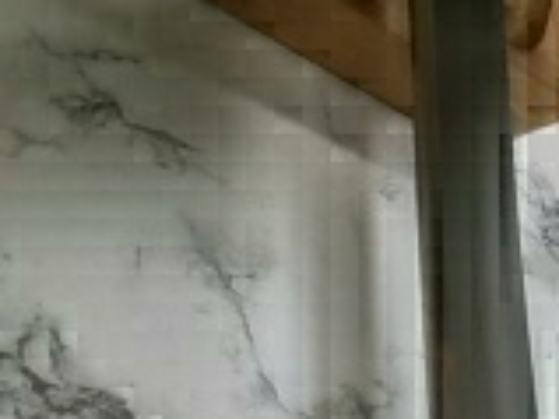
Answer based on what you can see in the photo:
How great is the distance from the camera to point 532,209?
0.248 m

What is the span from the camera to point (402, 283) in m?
0.215

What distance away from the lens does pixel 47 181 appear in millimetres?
173

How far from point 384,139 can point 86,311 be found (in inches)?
2.99

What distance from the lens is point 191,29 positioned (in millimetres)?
196

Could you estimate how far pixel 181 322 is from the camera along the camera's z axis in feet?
0.595

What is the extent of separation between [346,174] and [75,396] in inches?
2.76

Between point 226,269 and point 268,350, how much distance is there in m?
0.016

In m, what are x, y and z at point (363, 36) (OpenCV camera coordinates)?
(0.016, -0.032, 0.201)

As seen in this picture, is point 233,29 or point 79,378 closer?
point 79,378

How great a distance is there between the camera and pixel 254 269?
193mm

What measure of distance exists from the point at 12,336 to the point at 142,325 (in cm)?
2.1

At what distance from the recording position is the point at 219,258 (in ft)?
0.619

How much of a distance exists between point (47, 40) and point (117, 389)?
0.182 feet

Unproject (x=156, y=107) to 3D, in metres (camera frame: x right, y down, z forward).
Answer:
(-0.020, -0.017, 0.188)

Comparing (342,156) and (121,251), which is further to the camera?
(342,156)

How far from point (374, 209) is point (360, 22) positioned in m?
0.038

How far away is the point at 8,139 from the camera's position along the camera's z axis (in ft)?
0.560

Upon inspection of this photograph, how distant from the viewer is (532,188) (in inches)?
9.82

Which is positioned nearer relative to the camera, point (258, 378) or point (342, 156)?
point (258, 378)

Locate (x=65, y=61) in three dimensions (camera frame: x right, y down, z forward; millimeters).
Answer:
(-34, -23, 180)
